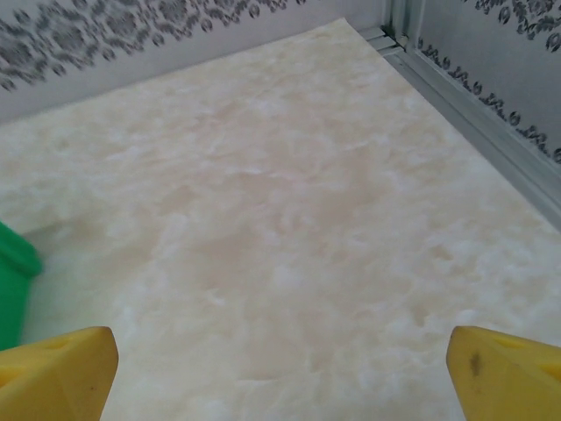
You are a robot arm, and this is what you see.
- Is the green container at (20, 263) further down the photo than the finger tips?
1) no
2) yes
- 1
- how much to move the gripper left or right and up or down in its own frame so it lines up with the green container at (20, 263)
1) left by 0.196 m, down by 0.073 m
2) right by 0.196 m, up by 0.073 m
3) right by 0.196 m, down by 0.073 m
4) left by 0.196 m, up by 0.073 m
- 1
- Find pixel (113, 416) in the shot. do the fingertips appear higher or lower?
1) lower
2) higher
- 2
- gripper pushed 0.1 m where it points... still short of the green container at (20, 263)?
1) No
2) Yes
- 2
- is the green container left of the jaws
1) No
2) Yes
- 2
